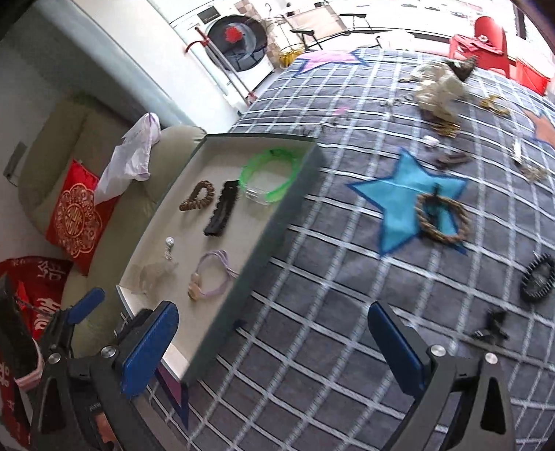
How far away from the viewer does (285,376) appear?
6.51 inches

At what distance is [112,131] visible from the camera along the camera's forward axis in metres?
0.80

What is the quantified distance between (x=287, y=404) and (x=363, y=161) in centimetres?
25.9

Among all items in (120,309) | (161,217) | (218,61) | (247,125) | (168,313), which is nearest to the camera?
(168,313)

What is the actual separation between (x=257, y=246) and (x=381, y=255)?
11.1 centimetres

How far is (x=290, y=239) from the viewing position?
227mm

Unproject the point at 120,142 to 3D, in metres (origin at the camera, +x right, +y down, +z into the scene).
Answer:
(-0.629, -0.348, 0.707)

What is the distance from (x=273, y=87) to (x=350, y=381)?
1.621 feet

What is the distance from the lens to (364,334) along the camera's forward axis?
0.16 metres

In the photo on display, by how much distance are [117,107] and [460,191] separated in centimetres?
120.8

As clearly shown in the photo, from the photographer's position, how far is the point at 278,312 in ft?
0.65

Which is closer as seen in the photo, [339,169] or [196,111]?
[339,169]

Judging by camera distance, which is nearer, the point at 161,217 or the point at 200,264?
the point at 200,264

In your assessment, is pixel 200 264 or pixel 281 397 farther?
pixel 200 264

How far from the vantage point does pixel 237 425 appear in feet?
0.50

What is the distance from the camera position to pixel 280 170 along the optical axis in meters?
0.27

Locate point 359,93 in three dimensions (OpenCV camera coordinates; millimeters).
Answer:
(129, -209, 295)

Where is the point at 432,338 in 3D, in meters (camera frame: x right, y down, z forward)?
(0.125, 0.087, 0.132)

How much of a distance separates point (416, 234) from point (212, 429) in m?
0.28

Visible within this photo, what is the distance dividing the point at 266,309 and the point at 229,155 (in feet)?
0.77

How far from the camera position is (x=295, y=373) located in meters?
0.16

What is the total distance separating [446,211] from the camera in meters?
0.17

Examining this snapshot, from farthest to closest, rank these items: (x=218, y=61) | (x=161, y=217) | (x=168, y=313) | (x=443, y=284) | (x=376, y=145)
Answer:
(x=218, y=61) → (x=161, y=217) → (x=376, y=145) → (x=443, y=284) → (x=168, y=313)
